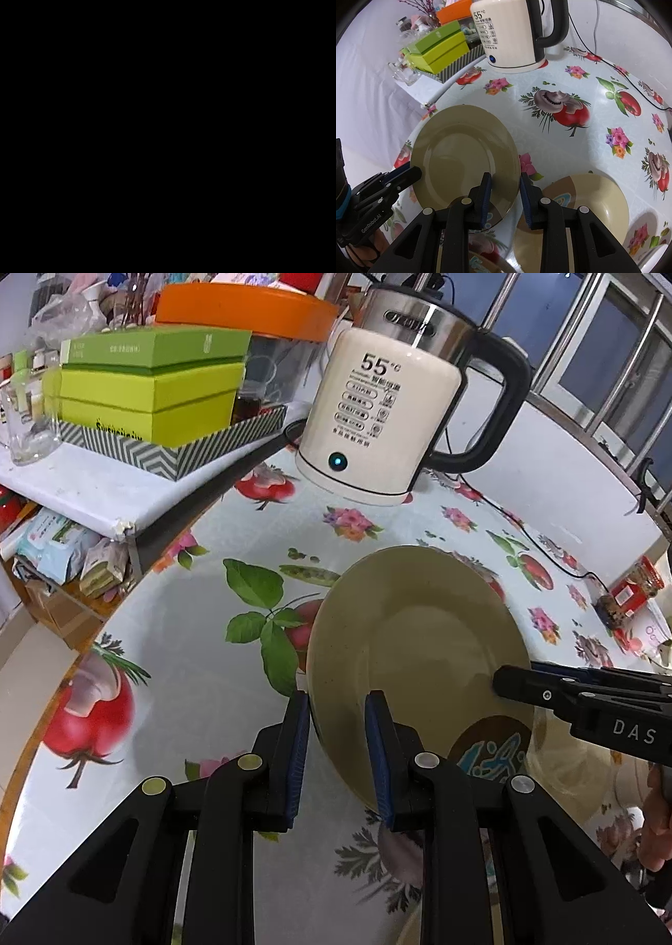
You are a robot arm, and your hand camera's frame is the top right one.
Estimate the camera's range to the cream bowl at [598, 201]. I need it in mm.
About 112 millimetres.
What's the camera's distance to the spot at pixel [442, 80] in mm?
About 303 millimetres.
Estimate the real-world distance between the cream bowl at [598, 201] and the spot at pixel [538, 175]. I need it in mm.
About 87 millimetres.
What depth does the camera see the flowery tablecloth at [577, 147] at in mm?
About 158 millimetres.
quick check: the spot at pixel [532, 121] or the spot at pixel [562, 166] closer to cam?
The spot at pixel [562, 166].
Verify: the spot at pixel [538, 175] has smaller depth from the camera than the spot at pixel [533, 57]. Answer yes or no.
Yes.
